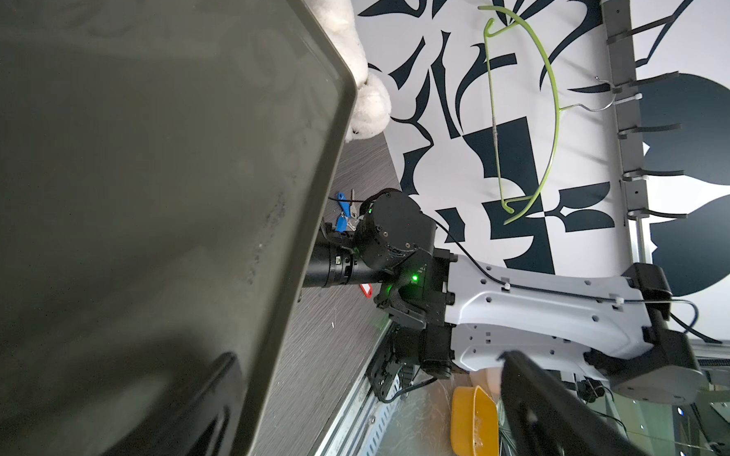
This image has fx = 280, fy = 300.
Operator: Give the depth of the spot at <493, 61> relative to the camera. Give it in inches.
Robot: 21.9 in
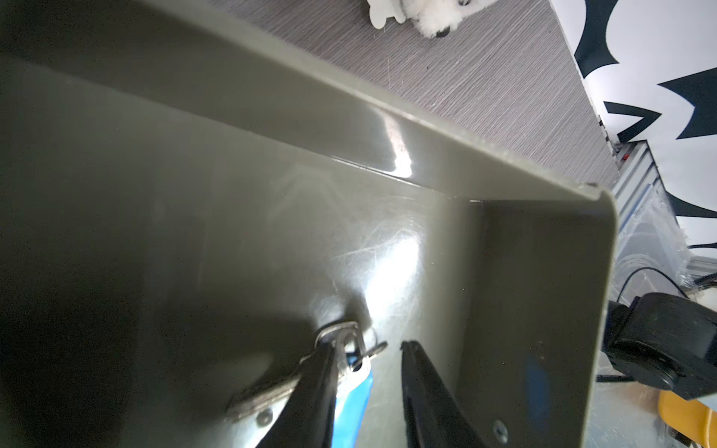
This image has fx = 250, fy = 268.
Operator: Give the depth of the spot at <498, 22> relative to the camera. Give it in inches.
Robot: 12.3 in
